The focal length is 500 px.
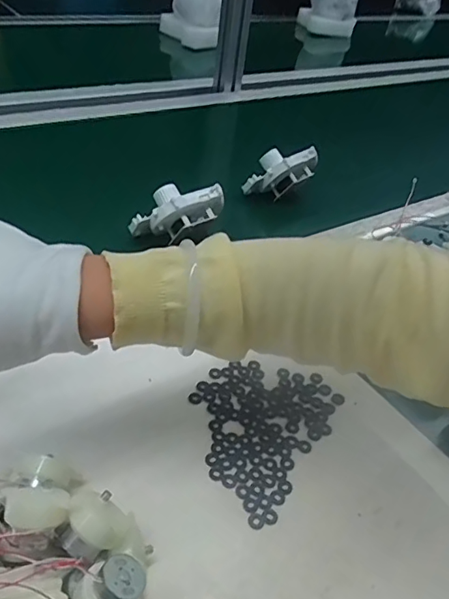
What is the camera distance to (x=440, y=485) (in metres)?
0.372

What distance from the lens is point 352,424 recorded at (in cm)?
40.4

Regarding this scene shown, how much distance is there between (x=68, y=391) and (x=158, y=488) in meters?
0.112

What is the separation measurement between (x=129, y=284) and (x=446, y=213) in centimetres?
56.1

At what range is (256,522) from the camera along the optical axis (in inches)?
13.06

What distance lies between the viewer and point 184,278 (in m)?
0.286

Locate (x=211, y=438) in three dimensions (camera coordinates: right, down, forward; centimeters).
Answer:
(-1.0, 10.5, 37.7)

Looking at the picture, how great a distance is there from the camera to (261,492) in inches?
13.69

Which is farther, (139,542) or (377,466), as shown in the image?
(377,466)

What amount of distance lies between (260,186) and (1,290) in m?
0.432

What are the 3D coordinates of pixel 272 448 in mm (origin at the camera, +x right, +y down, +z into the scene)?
(36, 113, 376)

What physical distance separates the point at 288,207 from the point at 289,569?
0.464 metres

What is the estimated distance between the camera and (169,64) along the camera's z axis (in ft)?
3.943

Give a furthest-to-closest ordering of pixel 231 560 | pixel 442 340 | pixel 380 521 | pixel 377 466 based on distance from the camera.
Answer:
pixel 377 466 → pixel 380 521 → pixel 231 560 → pixel 442 340

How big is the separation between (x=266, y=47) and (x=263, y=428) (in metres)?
1.274

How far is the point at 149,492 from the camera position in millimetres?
340

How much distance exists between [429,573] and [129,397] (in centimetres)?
24.6

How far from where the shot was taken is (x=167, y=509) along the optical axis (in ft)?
1.090

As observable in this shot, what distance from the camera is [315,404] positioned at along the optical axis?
0.414m

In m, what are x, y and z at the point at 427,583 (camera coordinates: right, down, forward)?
(0.130, 0.182, 0.315)

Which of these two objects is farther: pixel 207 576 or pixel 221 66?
pixel 221 66

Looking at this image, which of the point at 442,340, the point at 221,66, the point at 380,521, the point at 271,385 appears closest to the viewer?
the point at 442,340

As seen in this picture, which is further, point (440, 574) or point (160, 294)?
point (440, 574)
